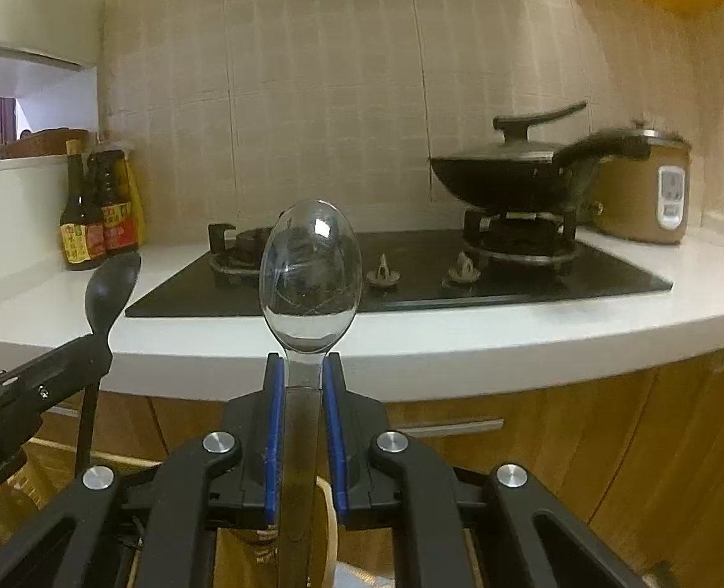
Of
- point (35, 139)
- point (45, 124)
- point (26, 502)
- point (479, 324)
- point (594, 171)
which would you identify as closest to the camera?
point (26, 502)

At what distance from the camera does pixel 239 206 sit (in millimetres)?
869

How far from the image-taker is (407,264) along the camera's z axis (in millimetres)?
561

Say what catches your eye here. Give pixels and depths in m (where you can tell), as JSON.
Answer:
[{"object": "rice cooker", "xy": [644, 189]}, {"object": "shiny metal spoon", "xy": [309, 278], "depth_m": 0.116}]

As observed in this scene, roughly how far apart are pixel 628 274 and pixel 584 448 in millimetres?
255

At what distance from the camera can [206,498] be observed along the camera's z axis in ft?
0.202

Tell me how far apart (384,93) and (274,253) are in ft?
2.650

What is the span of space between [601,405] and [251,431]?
0.447 meters

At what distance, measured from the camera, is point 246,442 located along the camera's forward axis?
3.12 inches

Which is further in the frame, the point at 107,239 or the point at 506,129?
the point at 107,239

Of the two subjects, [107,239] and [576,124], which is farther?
[576,124]

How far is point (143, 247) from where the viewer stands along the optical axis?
0.844 meters

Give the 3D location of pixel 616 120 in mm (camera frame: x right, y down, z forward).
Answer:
(707, -442, 809)

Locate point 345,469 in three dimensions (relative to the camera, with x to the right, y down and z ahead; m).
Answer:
(-0.002, 0.037, 0.075)

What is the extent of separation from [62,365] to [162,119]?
89.6 cm

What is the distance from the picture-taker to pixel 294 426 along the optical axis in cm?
12.2

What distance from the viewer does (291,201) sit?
871mm

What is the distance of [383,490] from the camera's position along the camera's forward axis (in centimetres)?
7.2
